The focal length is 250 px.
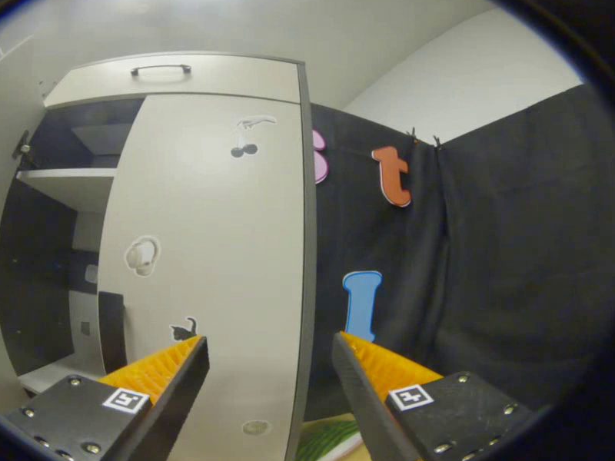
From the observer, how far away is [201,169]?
280 mm

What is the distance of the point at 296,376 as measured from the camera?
10.62 inches

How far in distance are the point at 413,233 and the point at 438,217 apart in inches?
6.64

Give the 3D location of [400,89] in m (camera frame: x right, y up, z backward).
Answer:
(0.703, 1.118, -1.399)

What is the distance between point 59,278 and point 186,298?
422mm

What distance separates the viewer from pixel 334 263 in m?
0.750

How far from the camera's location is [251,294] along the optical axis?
271 millimetres

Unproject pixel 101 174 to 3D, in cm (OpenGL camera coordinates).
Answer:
(-29.5, 9.7, -25.6)

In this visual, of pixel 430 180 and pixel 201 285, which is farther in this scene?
pixel 430 180

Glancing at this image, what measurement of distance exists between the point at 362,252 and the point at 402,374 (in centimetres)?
71.2

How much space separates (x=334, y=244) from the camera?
75.6cm

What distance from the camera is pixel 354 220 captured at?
791 mm

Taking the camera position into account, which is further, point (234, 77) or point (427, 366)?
point (427, 366)

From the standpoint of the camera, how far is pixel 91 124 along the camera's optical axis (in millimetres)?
300

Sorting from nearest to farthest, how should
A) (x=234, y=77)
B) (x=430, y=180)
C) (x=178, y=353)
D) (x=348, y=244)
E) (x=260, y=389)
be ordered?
(x=178, y=353) → (x=260, y=389) → (x=234, y=77) → (x=348, y=244) → (x=430, y=180)

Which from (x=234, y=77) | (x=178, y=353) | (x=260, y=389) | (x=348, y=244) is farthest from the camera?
(x=348, y=244)

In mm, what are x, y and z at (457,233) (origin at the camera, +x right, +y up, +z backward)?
(638, -9, -902)

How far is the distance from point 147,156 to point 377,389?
0.349 meters

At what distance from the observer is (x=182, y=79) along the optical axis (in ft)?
0.986

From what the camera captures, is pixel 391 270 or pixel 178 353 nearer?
pixel 178 353

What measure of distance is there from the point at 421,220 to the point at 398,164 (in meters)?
0.264

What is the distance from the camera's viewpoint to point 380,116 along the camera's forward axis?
1.581m

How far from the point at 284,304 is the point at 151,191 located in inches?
8.93
